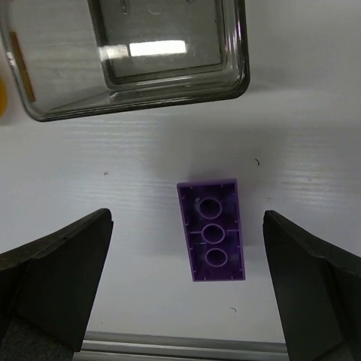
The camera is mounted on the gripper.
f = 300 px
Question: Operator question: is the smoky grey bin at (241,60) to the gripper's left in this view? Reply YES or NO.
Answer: NO.

